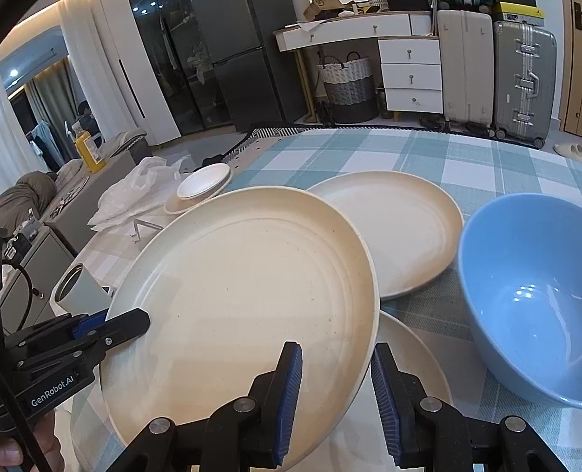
**Find the depth of point (x=318, y=107). (Unit: centimeters) Reply in plain English.**
Maybe 216.2 cm.

**In this picture, how far from the camera is point (x=518, y=89)? (Unit: centimeters) Reply in plain English.**
About 111.5 cm.

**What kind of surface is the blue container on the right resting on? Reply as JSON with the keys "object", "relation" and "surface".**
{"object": "blue container", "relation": "on", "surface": "table"}

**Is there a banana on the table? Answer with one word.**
No

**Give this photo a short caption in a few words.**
Gripper with dishes on a table

**What's the 3D distance point (x=406, y=68) to the blue bowl near (x=558, y=304)? (Unit: centimeters) Reply in plain English.**
Straight line: 181.4 cm.

**What is the depth value of the blue bowl near (x=558, y=304)? (Unit: centimeters) Reply in plain English.**
I'd estimate 16.8 cm.

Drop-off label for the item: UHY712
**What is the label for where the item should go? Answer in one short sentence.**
The item should go to UHY712.

